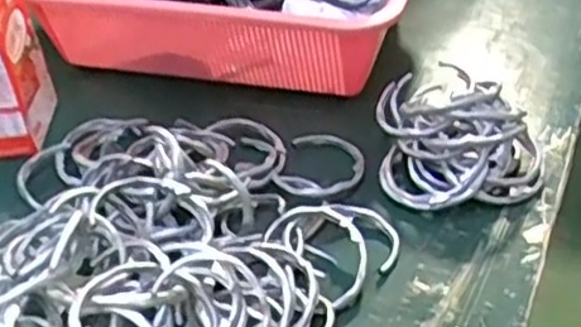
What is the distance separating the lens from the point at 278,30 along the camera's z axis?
51.2 cm

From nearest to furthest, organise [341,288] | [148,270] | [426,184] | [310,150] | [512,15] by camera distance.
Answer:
[148,270], [341,288], [426,184], [310,150], [512,15]

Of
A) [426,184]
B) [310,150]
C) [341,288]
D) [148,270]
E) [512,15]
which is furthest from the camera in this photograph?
[512,15]

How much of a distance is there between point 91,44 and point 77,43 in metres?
0.012

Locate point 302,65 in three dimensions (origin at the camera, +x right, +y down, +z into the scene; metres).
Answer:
(0.008, -0.068, 0.536)

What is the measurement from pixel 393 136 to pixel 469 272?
10.5 centimetres

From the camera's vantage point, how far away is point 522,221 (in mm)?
457

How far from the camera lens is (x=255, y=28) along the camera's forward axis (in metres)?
0.516

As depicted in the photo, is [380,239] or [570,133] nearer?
[380,239]

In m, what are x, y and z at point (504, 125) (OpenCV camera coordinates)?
(0.131, -0.023, 0.469)

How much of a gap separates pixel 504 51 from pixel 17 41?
35.3 cm

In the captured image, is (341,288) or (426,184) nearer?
(341,288)

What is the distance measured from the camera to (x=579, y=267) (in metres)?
1.334

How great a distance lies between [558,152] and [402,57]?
0.156 metres

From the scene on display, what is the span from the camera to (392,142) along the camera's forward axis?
0.497 meters

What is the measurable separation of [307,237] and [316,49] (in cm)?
13.3

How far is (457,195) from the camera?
0.462m

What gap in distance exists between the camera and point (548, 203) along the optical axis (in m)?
0.467

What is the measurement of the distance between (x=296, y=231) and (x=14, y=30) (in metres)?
0.234

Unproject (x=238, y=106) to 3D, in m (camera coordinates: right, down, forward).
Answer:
(-0.039, -0.043, 0.591)

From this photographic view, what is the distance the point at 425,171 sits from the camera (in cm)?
48.2

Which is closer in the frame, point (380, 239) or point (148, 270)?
point (148, 270)

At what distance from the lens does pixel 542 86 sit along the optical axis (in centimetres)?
58.8
